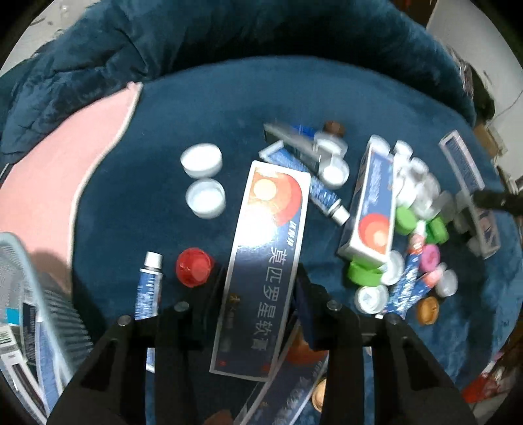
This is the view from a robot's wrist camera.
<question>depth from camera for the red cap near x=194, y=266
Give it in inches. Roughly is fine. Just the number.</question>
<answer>5</answer>
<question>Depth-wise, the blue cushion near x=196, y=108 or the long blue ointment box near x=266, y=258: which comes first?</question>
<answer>long blue ointment box</answer>
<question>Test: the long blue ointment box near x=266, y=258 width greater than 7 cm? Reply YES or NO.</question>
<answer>NO</answer>
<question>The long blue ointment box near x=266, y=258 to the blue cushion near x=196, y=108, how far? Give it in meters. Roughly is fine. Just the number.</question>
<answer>0.22</answer>
